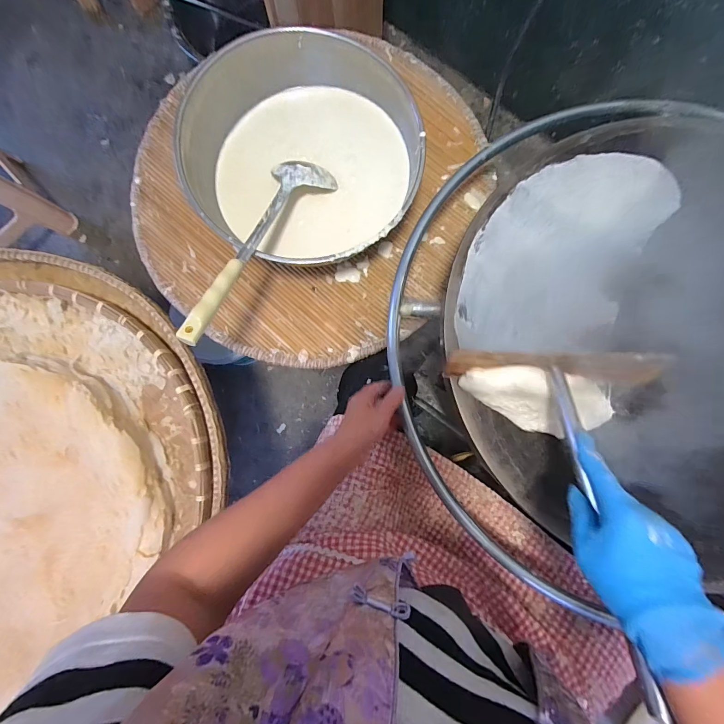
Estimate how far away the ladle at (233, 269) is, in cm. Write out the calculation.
Edge pixels: (324, 168), (176, 334)
Physical size ≈ 30.6 cm
Apparent size = √((324 - 176)² + (334 - 168)²) = 222 px
Focal length ≈ 360 px
Distance = focal length · physical size / apparent size = 360 · 30.6 / 222 = 49.6 cm
